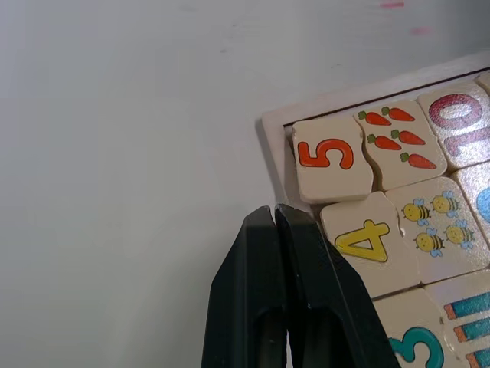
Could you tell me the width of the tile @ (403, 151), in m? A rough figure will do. 0.03m
